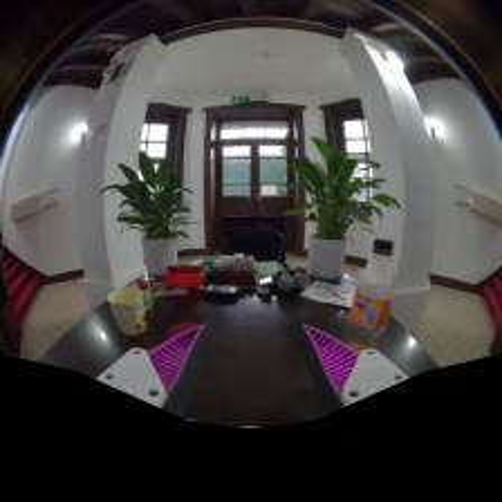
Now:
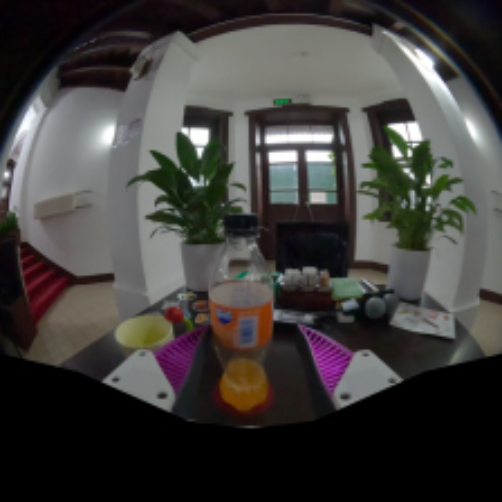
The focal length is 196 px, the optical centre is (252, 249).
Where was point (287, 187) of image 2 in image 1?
[240, 180]
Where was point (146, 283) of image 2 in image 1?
[112, 275]
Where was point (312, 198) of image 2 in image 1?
[263, 191]
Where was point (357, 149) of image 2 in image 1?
[309, 144]
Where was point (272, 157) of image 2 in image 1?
[226, 152]
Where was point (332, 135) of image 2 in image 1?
[287, 131]
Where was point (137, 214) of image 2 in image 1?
[103, 213]
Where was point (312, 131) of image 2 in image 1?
[267, 126]
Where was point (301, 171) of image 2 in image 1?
[254, 165]
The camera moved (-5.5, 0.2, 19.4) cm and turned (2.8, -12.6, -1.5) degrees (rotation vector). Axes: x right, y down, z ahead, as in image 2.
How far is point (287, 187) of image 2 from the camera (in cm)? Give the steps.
Same point in image 1: (240, 180)
Lens distortion: small
Corrected for the turn = (240, 180) rotated by (-2.8, 12.6, 1.5) degrees = (285, 190)
Parallax in y = 190 - 187 = 3 px, too small to triangulate
Depth ≈ 344.3 cm
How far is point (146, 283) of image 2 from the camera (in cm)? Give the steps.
Same point in image 1: (112, 275)
Lens distortion: too large to triangulate
Depth ≈ 117.1 cm
